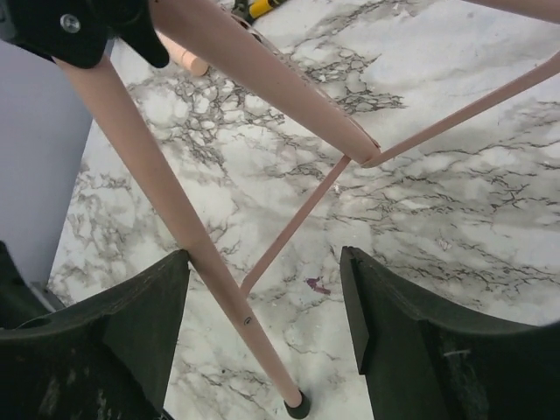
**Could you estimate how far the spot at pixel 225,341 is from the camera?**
The depth is 0.357m.

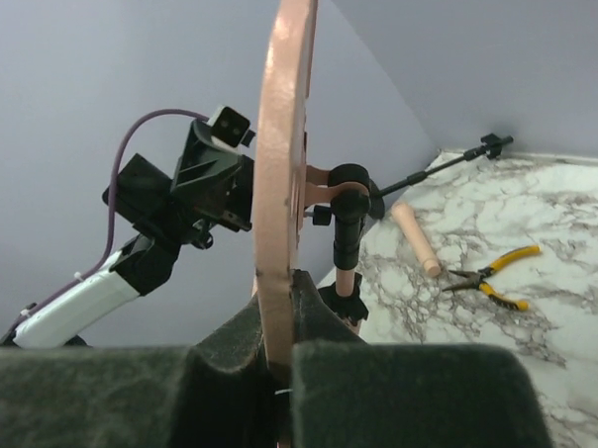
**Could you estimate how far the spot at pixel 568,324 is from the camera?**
The depth is 0.487m.

